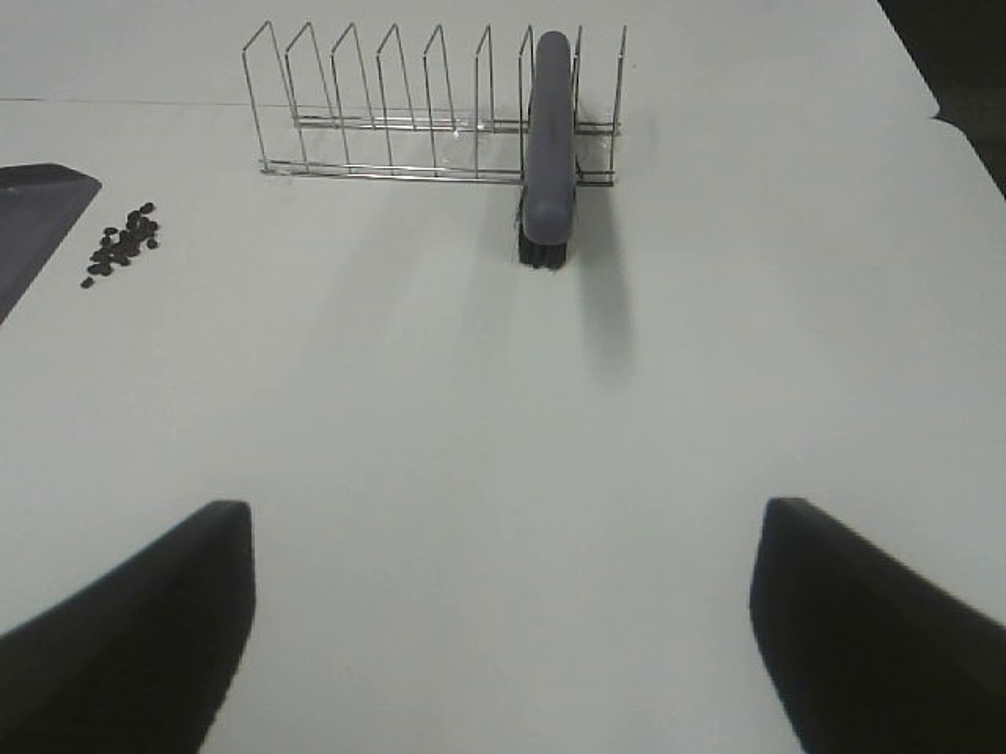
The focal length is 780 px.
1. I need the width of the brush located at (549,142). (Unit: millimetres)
Around 31 millimetres across.
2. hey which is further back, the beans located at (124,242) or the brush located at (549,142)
That's the beans.
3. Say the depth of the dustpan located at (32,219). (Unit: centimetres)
The depth is 62.2 centimetres.
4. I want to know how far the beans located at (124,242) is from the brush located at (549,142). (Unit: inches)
About 13.1 inches.
